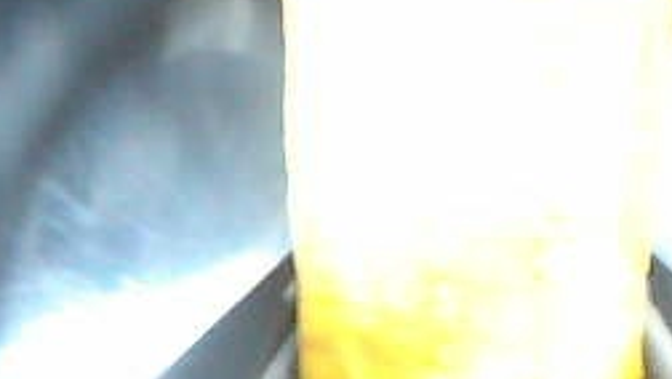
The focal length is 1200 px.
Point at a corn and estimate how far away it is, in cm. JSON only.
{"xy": [481, 209], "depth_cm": 9.5}
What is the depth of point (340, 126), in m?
0.097
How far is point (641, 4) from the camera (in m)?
0.098
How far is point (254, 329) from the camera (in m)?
0.107
